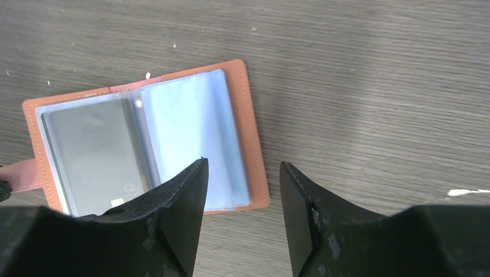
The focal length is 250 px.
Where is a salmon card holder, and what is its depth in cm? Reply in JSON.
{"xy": [119, 135], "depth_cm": 17.2}
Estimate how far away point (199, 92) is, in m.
0.172
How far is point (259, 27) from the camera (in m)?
0.166
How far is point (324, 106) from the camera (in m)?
0.169
